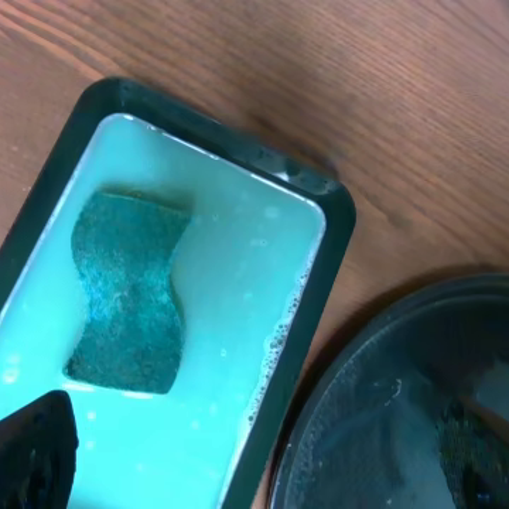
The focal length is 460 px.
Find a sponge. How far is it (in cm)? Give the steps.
Position in the image: (130, 294)
Endpoints: (120, 389), (132, 197)
Span in pixels = √((132 − 120)² + (389 − 197)²) = 192 px
Physical span ≈ 11.5 cm
Depth = focal length × physical span ÷ span in pixels = 460 × 11.5 ÷ 192 = 27.6 cm
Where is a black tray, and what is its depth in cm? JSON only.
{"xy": [382, 396], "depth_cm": 33.0}
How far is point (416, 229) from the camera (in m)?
0.359
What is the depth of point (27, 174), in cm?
29.4
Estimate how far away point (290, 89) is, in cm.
34.7
